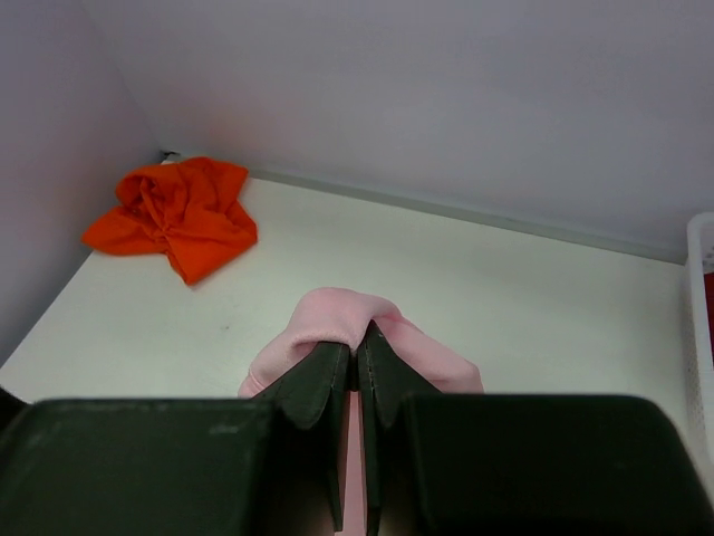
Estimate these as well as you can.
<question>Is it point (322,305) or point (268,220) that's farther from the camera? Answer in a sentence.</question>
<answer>Point (268,220) is more distant.</answer>
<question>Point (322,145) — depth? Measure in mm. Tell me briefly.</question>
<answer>Somewhere near 718 mm.</answer>
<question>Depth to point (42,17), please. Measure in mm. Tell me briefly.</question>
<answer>Roughly 595 mm.</answer>
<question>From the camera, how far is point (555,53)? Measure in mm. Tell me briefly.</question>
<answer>487 mm or so.</answer>
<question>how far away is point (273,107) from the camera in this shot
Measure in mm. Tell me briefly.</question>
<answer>Maybe 686 mm.</answer>
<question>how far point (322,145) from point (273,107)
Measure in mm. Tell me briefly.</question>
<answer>Around 96 mm.</answer>
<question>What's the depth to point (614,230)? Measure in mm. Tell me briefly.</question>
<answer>660 mm from the camera.</answer>
